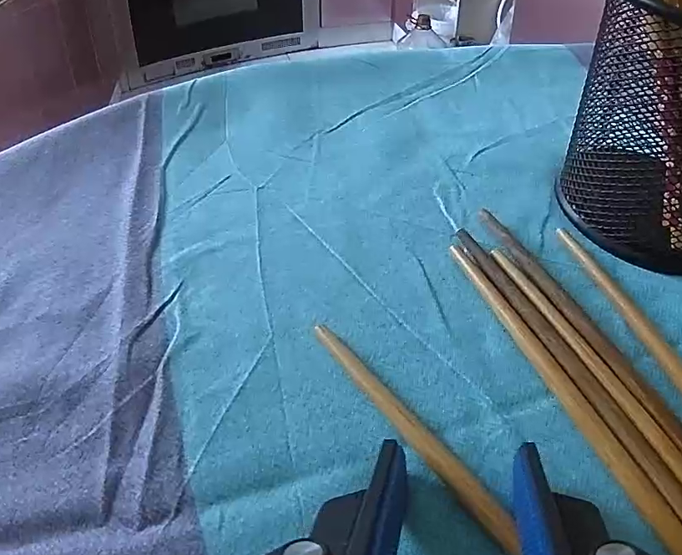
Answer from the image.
Q: is the surface at column 509, row 426 further away than 0.087 metres from cam
(A) Yes (B) No
A: (A) Yes
Q: is the single chopstick at column 417, row 434 further away than 0.28 metres from cam
(A) No (B) Yes
A: (A) No
Q: is the surface at column 522, row 6 further away than 0.87 metres from cam
(A) Yes (B) No
A: (A) Yes
Q: is the teal tablecloth at column 284, row 191 further away than 0.4 metres from cam
(A) Yes (B) No
A: (B) No
Q: is the surface at column 641, row 274 further away than 0.3 metres from cam
(A) Yes (B) No
A: (B) No
Q: is the surface at column 487, row 250 further away than 0.1 metres from cam
(A) No (B) Yes
A: (B) Yes
Q: Given 0.2 metres, is the surface at column 408, row 381 nearer the camera than that?
(A) No (B) Yes
A: (B) Yes
Q: Given 0.094 metres, is the surface at column 646, row 99 nearer the camera than that?
(A) No (B) Yes
A: (A) No
